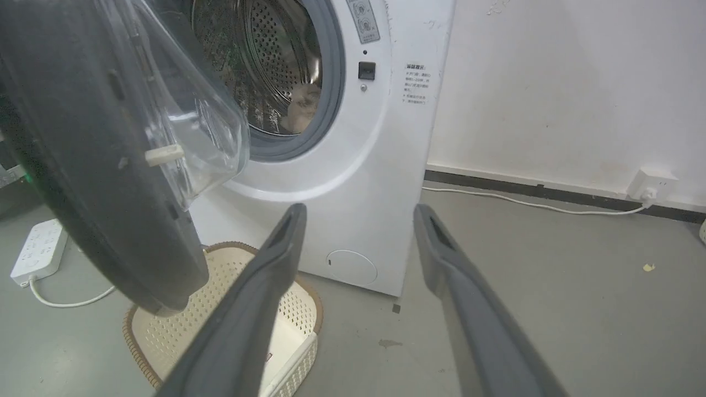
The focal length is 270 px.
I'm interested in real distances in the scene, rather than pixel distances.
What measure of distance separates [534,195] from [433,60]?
2.677ft

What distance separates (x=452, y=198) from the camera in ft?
3.063

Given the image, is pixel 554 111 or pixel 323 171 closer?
pixel 323 171

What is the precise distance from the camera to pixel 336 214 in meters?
0.502

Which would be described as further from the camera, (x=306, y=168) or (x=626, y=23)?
(x=626, y=23)

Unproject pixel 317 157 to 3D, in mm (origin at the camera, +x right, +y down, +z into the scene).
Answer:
(-58, -68, 463)

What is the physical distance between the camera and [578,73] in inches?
27.34

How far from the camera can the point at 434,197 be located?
939 mm

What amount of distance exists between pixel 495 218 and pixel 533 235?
0.373 feet

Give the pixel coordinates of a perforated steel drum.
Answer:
(276, 66)

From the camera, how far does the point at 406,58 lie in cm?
32.0

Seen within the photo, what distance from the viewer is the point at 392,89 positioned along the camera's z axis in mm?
344

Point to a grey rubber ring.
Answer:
(331, 111)

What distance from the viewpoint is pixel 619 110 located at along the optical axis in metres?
0.717

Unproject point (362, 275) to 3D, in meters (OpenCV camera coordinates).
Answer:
(0.024, 0.171, 0.587)

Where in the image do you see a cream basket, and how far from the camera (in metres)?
(231, 264), 0.573 metres

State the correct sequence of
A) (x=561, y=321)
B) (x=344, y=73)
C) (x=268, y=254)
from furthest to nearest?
(x=561, y=321)
(x=344, y=73)
(x=268, y=254)

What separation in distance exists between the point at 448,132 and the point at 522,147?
23.4 cm

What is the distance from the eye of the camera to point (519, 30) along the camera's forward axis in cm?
68.1

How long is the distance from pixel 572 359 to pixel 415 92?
1.974 feet
